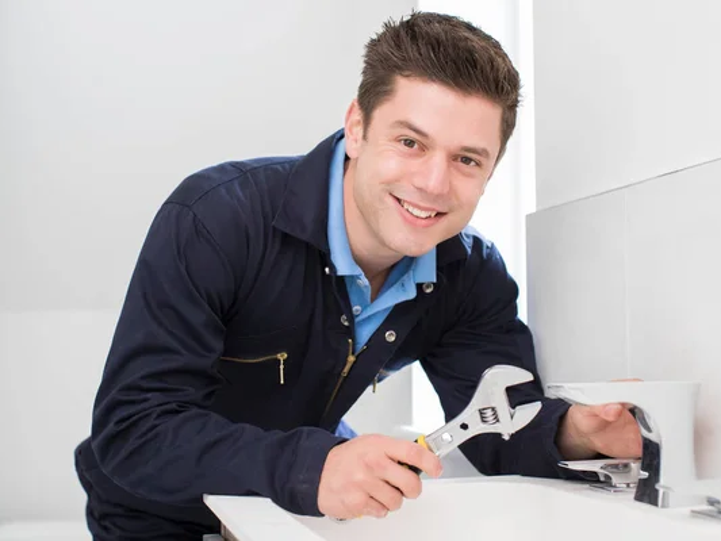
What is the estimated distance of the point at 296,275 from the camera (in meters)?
1.13

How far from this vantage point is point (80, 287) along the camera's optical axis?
195cm

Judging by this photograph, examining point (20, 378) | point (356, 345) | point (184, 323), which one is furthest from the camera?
point (20, 378)

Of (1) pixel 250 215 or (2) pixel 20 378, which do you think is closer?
(1) pixel 250 215

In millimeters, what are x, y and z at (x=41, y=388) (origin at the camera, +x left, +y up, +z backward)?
(687, -255, -1935)

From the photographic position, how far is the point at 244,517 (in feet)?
2.57

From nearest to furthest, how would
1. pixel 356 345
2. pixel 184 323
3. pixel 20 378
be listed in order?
pixel 184 323 → pixel 356 345 → pixel 20 378

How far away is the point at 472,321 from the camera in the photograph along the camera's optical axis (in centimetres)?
131

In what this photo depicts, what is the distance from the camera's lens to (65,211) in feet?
6.35

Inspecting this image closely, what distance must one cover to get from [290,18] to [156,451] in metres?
1.37

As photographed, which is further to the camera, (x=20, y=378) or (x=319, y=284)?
(x=20, y=378)

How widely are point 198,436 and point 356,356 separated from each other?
344 millimetres

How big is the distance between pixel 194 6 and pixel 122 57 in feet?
0.65

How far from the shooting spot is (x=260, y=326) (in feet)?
3.76

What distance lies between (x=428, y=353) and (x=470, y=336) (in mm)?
81

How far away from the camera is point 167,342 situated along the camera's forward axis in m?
0.98

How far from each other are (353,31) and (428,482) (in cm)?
135

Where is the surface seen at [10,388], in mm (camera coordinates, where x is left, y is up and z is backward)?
(747, -252, -1919)

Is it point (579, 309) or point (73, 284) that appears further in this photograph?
point (73, 284)

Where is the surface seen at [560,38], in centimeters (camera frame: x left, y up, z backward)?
(-28, 33, -127)

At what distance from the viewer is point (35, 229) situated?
6.32 ft

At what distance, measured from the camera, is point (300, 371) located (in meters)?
1.21

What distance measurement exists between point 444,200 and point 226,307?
0.29 metres
